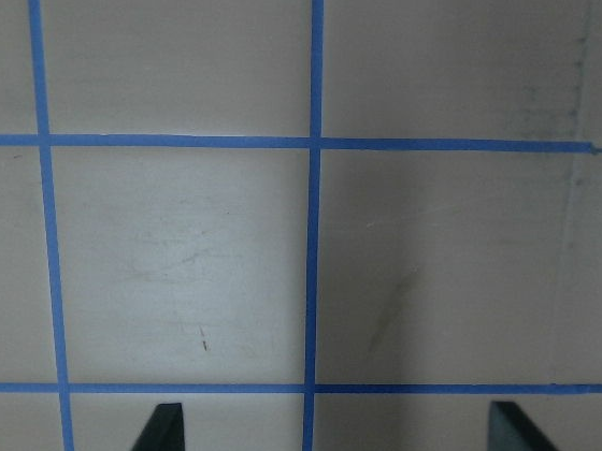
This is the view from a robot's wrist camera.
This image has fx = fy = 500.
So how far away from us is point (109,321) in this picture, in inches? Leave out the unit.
18.8
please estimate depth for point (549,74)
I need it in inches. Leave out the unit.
17.4
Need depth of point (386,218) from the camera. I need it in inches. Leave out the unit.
18.3
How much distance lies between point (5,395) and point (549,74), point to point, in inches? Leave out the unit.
23.6
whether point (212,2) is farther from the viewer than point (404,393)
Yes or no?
No.
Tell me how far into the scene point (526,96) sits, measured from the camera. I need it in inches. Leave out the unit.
17.5
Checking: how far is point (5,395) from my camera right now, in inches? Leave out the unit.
19.3
